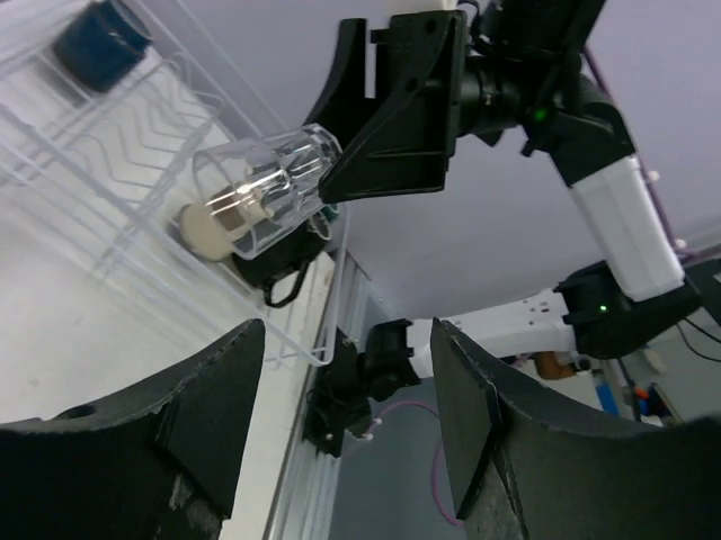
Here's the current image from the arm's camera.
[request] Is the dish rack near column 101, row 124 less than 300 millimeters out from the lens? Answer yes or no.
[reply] No
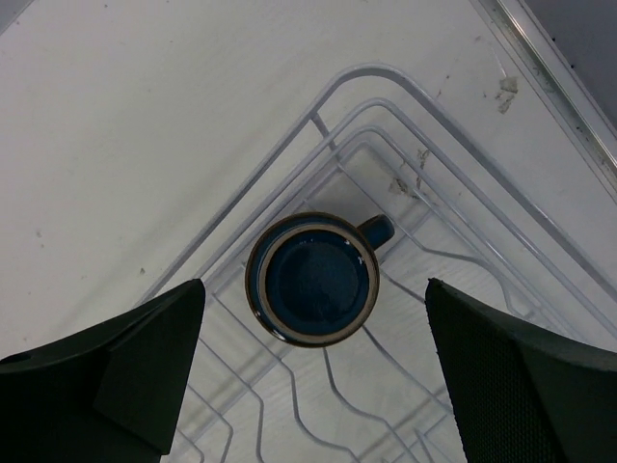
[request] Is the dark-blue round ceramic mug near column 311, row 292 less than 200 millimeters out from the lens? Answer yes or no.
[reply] Yes
